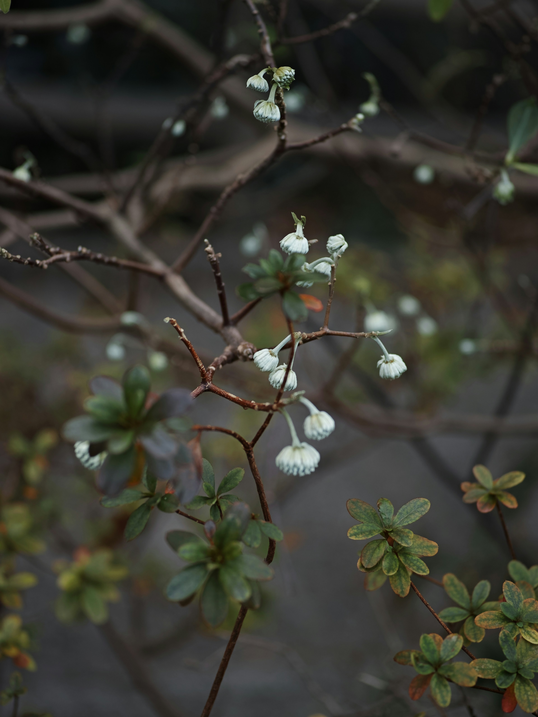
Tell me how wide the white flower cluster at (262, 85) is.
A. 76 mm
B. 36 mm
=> B.
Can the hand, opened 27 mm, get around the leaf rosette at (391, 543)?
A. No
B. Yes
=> A.
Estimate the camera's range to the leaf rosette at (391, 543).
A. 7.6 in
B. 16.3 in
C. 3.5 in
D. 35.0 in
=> B.
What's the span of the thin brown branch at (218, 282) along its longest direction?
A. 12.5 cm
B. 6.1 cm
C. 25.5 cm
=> B.
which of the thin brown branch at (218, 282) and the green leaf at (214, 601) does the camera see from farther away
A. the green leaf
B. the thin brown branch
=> B.
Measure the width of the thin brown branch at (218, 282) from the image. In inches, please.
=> 0.2 in
